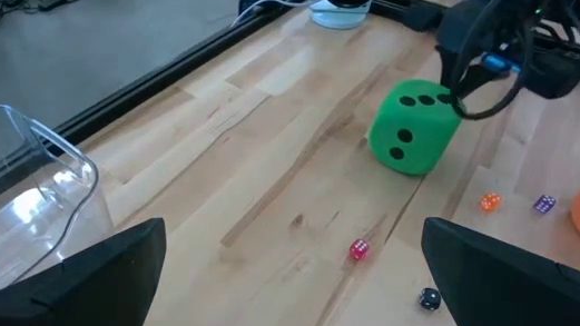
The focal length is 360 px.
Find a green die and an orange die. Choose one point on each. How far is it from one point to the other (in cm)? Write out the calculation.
Green die: pixel (418, 121), depth ≈ 36.3 cm
Orange die: pixel (491, 198), depth ≈ 37.9 cm
Difference in the image plane ≈ 11.7 cm
Depth difference = 37.9 − 36.3 = 1.6 cm
Total distance = √(difference in the image plane² + depth difference²) = √(11.7² + 1.6²) = 11.8 cm
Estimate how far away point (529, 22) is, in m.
0.342
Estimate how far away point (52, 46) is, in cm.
227.8
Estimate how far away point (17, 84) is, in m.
2.014
